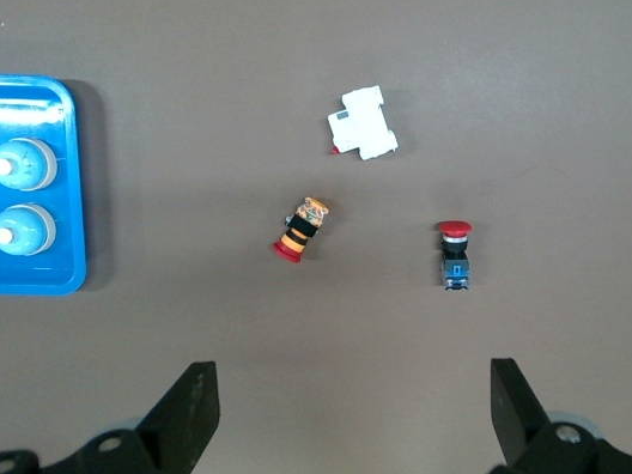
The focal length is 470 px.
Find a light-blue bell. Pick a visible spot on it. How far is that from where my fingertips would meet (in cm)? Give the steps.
Where the fingertips would meet: at (354, 368), depth ~ 16.4 cm
Light-blue bell: at (26, 160), depth ~ 53.5 cm
Ahead = object depth - fingertip depth = 53.5 - 16.4 = 37.1 cm
Right of the fingertips ~ -40.6 cm
Down from the fingertips ~ -10.5 cm
Distance = sqrt(ahead**2 + right**2 + down**2) = sqrt(37.1**2 + (-40.6)**2 + (-10.5)**2) = 56.0 cm
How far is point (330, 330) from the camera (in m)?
0.598
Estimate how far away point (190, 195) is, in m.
0.574
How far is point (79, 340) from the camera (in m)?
0.606
